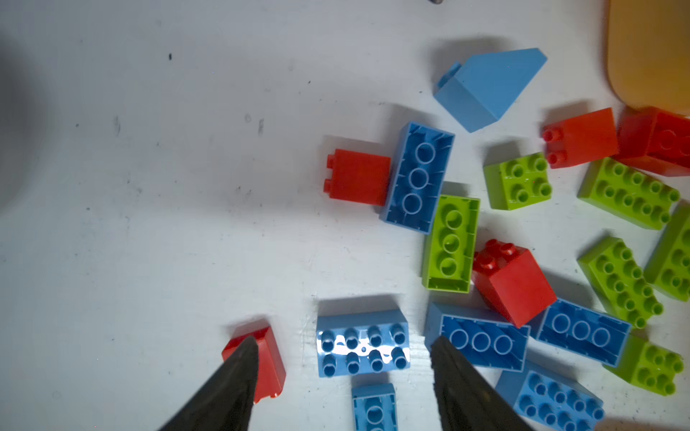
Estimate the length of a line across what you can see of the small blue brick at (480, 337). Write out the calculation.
Real size ≈ 6.8 cm
Endpoints: (425, 329), (526, 344)
Size in pixels = sqrt((526 - 425)^2 + (344 - 329)^2) = 102 px
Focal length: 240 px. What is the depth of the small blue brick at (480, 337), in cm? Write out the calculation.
Distance from the camera = focal length * real size / size in pixels = 240 * 6.8 / 102 = 16.0 cm
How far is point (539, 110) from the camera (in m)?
0.18
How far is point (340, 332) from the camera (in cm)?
16.5
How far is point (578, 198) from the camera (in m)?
0.19
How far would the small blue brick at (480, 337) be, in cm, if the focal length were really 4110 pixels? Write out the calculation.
Distance from the camera = focal length * real size / size in pixels = 4110 * 6.8 / 102 = 274.0 cm
